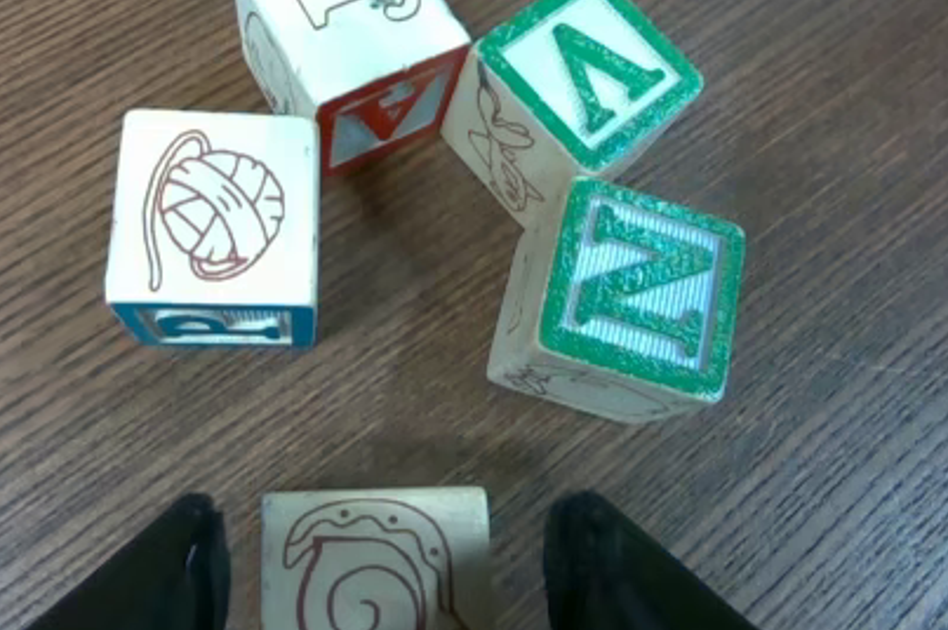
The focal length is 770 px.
Operator: Cutting away the image from the bottom up, is the plain cube seen at (375, 553) gone before the green-faced cube seen at (619, 304)?
Robot: Yes.
Operator: Reading the scene left to right like a line of text, which comes first, the green-faced cube seen at (619, 304) or the plain cube seen at (375, 553)?
Robot: The plain cube.
Operator: Does a band rising from the image's bottom edge touch the plain cube seen at (375, 553) before it touches the green-faced cube seen at (619, 304)?
Robot: Yes.
Operator: In a mirror-image copy of the picture, is the plain cube seen at (375, 553) farther right than the green-faced cube seen at (619, 304)?
Robot: Yes.
